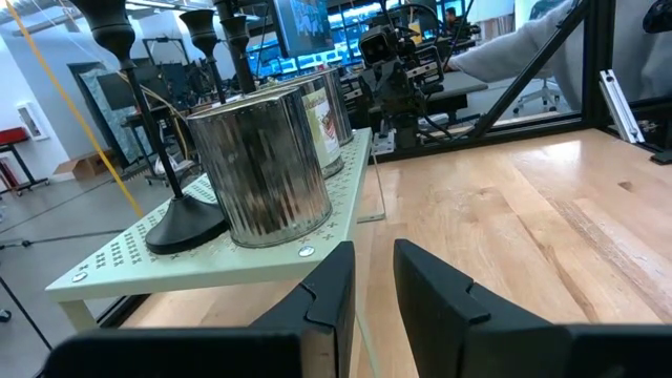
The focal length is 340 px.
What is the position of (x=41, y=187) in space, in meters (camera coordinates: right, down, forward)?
(-4.511, -0.072, 5.097)

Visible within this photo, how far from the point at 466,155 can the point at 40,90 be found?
6003mm

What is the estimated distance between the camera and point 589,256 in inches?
13.40

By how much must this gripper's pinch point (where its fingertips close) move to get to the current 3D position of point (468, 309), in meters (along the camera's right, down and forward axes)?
(0.014, 0.003, -0.047)

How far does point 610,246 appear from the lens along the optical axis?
348 millimetres

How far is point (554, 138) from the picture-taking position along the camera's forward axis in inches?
26.01

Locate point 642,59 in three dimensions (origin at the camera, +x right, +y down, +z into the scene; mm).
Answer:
(601, -263, 667)

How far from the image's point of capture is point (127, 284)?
0.219 meters

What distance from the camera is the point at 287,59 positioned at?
3.323 feet

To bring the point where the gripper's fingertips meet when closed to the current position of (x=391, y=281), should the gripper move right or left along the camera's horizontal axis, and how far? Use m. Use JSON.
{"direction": "right", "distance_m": 0.048}

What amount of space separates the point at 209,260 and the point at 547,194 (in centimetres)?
45.2

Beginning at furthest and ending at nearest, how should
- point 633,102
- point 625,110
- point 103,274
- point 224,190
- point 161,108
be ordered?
point 161,108 → point 633,102 → point 625,110 → point 103,274 → point 224,190

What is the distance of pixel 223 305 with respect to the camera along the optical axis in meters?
0.412

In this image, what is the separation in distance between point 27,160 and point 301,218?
6345 millimetres

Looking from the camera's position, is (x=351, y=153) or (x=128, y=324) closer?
(x=351, y=153)

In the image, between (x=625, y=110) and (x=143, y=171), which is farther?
(x=143, y=171)

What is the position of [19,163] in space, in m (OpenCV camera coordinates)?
(-4.486, -0.406, 4.723)

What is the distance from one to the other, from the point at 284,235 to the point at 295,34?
0.997 metres

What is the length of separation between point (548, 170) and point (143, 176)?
17.279 ft

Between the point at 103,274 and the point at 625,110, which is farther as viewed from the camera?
the point at 625,110

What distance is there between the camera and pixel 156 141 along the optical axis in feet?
0.802

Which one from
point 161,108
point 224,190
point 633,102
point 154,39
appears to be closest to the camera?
point 224,190

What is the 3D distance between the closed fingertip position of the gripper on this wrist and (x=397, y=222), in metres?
0.396

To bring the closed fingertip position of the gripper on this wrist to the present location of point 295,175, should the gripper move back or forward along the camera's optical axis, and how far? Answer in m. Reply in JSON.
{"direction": "forward", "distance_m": 0.102}

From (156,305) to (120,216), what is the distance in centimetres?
360.9

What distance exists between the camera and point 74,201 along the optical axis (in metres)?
4.474

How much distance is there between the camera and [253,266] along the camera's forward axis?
0.202 metres
